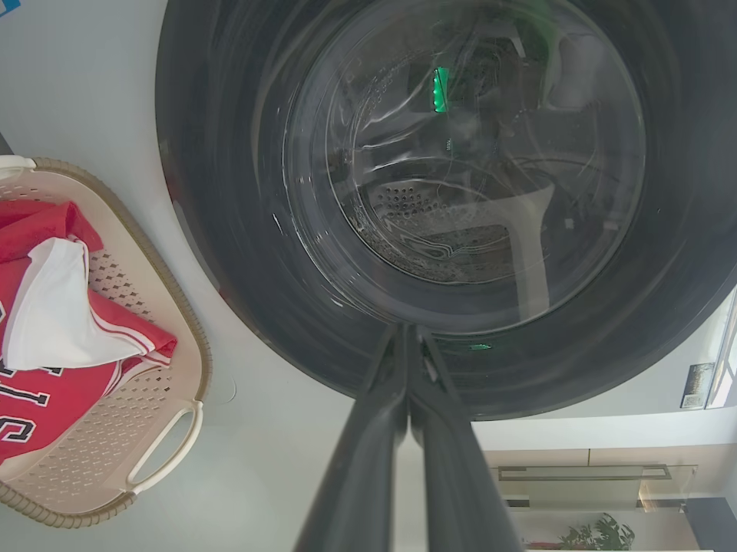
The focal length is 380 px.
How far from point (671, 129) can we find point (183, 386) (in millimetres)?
464

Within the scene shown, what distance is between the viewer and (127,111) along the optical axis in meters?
0.316

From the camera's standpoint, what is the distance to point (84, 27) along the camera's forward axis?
0.934 feet

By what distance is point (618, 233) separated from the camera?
287mm

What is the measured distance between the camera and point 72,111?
0.324m

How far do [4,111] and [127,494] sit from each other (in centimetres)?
34.9

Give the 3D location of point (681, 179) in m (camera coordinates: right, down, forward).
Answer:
(0.221, -0.068, 0.243)

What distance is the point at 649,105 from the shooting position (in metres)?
0.239

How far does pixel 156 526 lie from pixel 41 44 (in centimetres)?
60.2

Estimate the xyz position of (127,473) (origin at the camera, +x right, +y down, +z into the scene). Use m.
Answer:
(-0.204, 0.168, 0.330)

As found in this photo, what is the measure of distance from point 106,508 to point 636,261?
46.1 cm

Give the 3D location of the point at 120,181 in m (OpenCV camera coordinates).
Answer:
(-0.226, -0.086, 0.353)

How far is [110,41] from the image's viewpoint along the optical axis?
0.943 feet

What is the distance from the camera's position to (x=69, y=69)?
0.305 metres

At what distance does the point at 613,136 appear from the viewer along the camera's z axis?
268 millimetres

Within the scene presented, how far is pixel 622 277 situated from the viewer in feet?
0.945
